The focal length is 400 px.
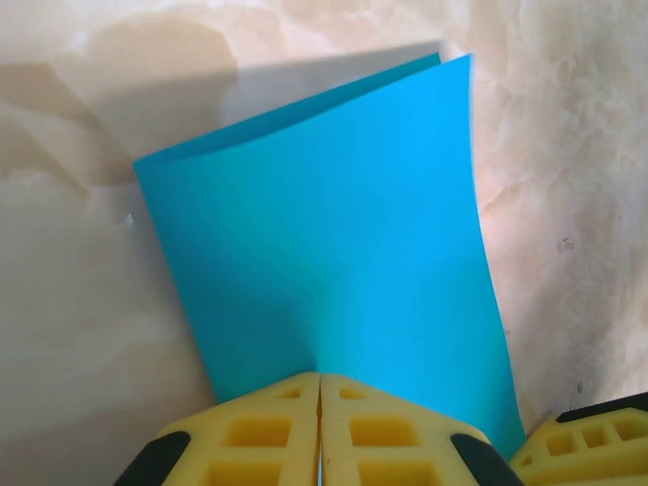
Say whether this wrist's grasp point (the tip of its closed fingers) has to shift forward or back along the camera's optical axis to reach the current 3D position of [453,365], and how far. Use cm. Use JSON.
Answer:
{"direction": "forward", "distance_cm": 2.8}

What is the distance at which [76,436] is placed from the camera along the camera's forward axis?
0.066 m

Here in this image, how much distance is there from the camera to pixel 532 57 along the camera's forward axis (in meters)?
0.136

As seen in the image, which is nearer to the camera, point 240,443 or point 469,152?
point 240,443

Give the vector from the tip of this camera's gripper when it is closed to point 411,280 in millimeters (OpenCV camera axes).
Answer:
(25, -25, 14)

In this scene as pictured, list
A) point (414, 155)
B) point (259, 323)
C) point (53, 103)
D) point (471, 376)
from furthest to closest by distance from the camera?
point (471, 376)
point (414, 155)
point (259, 323)
point (53, 103)

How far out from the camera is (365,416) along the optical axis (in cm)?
7.0

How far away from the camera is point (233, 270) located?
0.257 feet

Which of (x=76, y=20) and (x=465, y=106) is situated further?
(x=465, y=106)

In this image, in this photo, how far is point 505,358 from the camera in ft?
0.456

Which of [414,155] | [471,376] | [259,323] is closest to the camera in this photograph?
[259,323]

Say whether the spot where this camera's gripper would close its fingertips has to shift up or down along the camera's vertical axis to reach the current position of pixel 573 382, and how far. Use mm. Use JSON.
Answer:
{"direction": "down", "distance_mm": 27}

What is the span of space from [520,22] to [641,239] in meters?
0.149

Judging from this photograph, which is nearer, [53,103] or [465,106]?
[53,103]

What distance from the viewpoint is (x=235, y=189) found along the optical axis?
0.077m

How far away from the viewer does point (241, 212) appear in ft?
0.256

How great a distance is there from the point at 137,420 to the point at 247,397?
0.020 m

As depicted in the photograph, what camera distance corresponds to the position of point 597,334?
7.37 inches

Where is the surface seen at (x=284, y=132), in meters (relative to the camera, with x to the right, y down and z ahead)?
(-0.007, -0.024, 0.082)

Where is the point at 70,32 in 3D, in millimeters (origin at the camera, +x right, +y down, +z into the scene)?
(-38, -33, 61)

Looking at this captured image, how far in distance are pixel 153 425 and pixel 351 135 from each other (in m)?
0.073

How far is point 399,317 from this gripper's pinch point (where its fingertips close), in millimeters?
29

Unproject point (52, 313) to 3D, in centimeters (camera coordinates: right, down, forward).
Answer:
(-4.2, 1.1, 6.3)

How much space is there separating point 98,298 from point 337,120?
0.060 metres

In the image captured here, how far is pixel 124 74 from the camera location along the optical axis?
2.60 inches

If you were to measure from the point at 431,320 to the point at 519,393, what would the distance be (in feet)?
0.221
